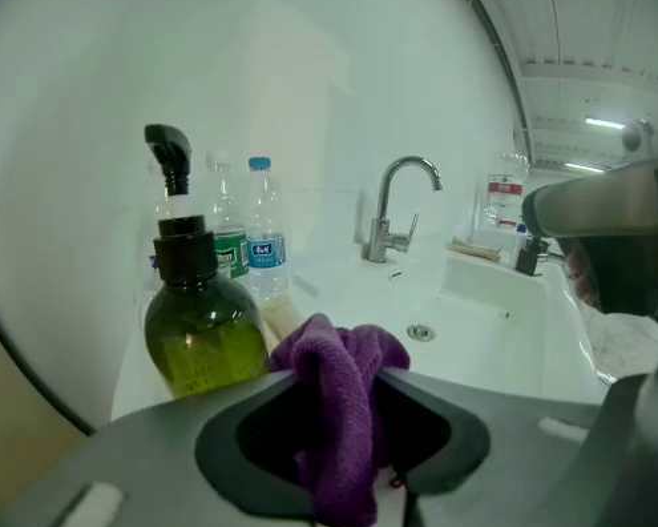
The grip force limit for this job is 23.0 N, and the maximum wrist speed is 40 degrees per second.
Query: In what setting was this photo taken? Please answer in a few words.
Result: At a white sink
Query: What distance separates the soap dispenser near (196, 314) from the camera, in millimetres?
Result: 75 mm
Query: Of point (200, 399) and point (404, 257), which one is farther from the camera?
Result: Point (404, 257)
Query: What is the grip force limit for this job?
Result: The grip force limit is 23.0 N.
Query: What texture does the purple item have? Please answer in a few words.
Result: Soft, fuzzy and folded
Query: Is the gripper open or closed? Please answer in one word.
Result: Closed
